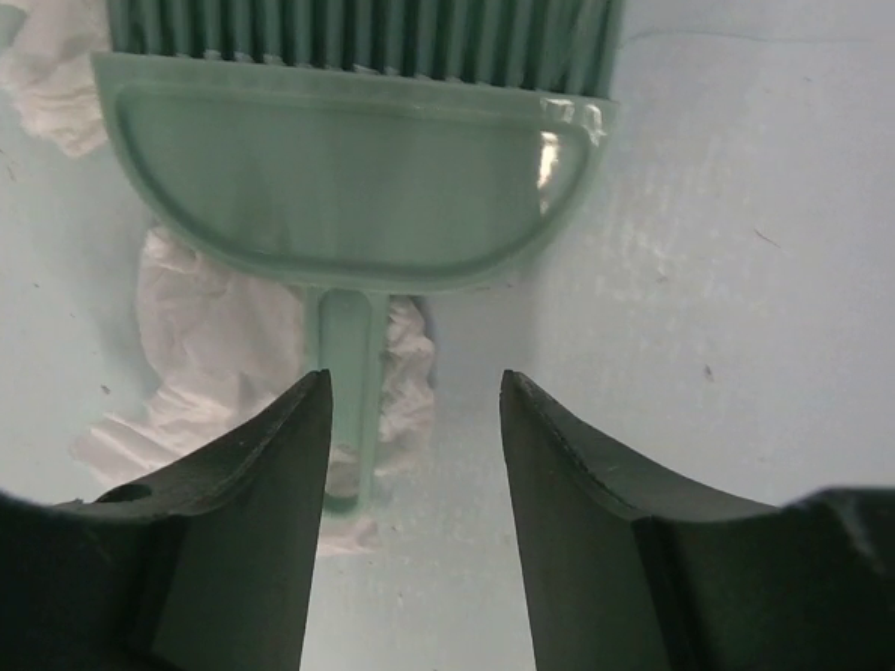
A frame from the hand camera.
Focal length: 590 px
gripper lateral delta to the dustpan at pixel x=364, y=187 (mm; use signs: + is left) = 13
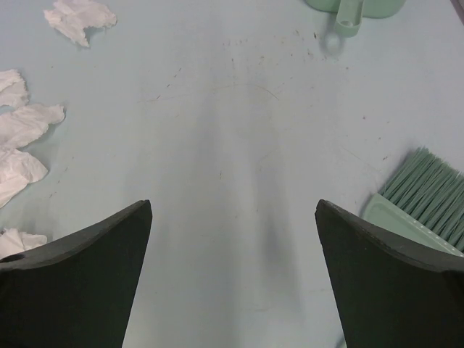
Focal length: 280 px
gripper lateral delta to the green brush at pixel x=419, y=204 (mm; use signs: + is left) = -164
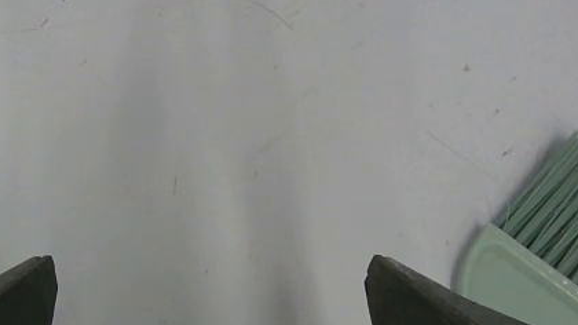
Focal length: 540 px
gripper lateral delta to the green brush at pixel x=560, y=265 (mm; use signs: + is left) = -153
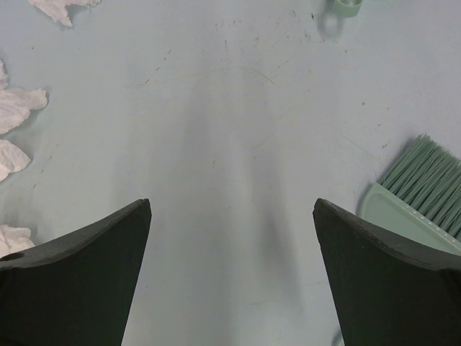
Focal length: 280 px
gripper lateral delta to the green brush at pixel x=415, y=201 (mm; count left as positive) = -155
